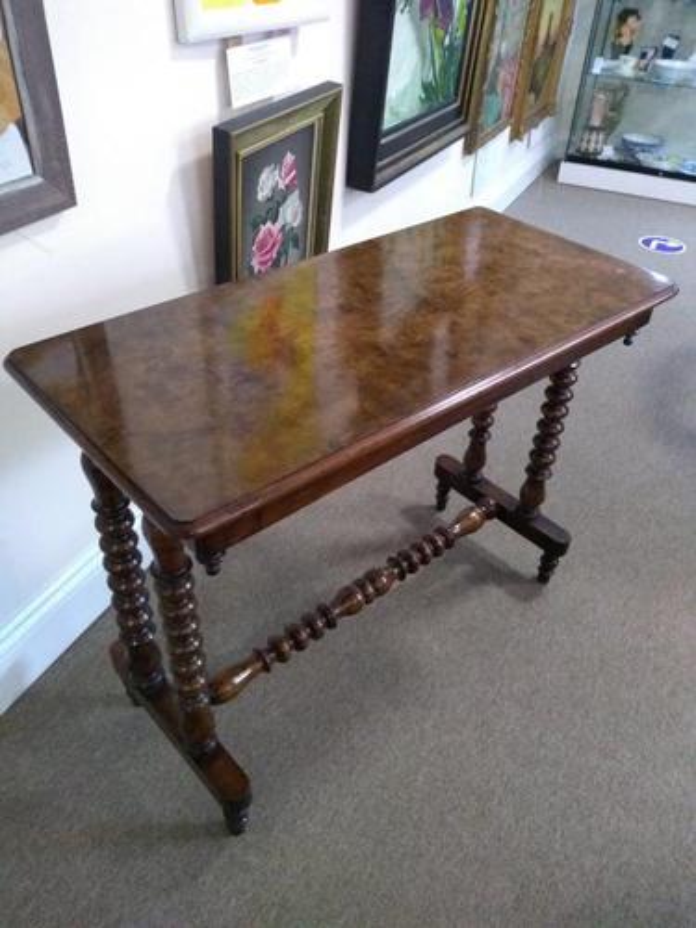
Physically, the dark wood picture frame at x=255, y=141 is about 0.51 m in length.
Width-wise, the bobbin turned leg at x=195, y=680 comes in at 0.06 m.
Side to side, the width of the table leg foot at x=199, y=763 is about 0.08 m.
